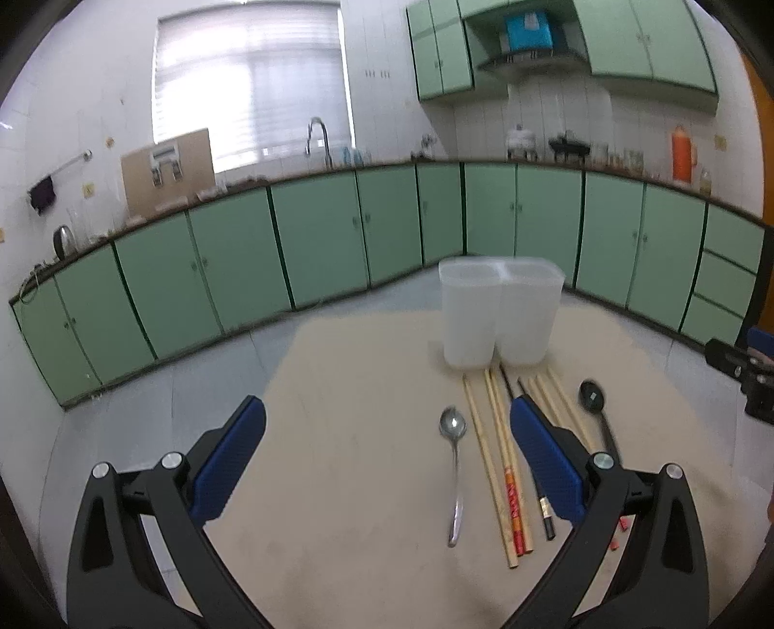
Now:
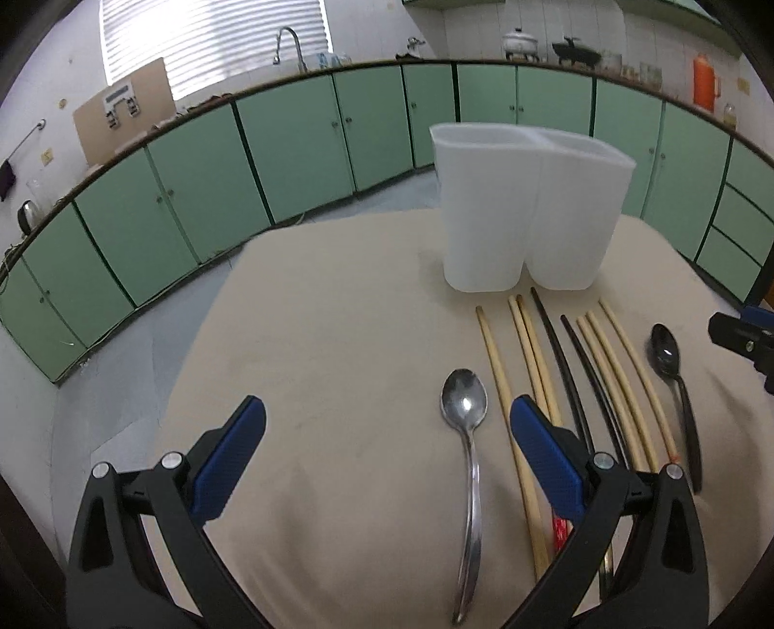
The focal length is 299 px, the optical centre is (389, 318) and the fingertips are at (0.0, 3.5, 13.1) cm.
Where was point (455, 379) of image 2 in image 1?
[448, 411]
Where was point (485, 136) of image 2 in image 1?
[472, 272]
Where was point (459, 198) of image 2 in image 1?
[453, 316]
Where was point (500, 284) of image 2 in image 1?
[480, 362]
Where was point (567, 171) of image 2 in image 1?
[516, 296]
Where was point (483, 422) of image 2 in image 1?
[465, 436]
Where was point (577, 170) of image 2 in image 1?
[523, 295]
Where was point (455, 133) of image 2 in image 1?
[454, 271]
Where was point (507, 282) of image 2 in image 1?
[484, 360]
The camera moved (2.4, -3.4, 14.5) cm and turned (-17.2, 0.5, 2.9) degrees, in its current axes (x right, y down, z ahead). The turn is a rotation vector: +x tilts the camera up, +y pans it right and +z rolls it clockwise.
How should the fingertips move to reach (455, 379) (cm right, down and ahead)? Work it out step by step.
In image 1: (448, 411)
Lens distortion: too large to triangulate
Estimated depth ≈ 17.8 cm
Right of the camera ≈ 4.1 cm
Down from the camera ≈ 3.8 cm
From the fingertips = (right, down, depth) - fingertips = (4.1, 3.8, 17.8) - (0.0, 3.5, 13.1) = (4.1, 0.3, 4.7) cm
Between the fingers? no
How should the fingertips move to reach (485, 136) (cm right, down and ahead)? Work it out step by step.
In image 1: (472, 272)
Lens distortion: too large to triangulate
Estimated depth ≈ 19.1 cm
Right of the camera ≈ 7.4 cm
Down from the camera ≈ -14.0 cm
From the fingertips = (right, down, depth) - fingertips = (7.4, -14.0, 19.1) - (0.0, 3.5, 13.1) = (7.4, -17.5, 6.0) cm
Between the fingers? no
